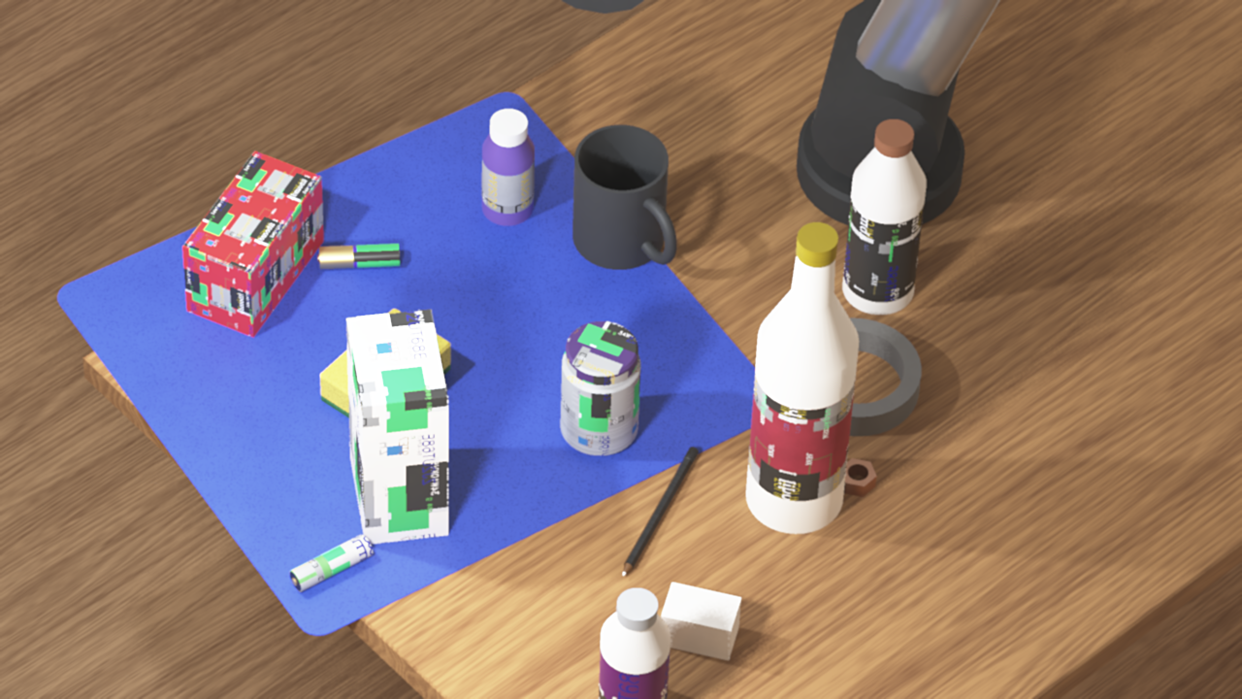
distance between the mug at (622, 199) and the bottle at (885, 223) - 0.21 metres.
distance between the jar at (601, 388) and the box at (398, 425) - 0.19 metres.
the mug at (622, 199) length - 0.12 metres.
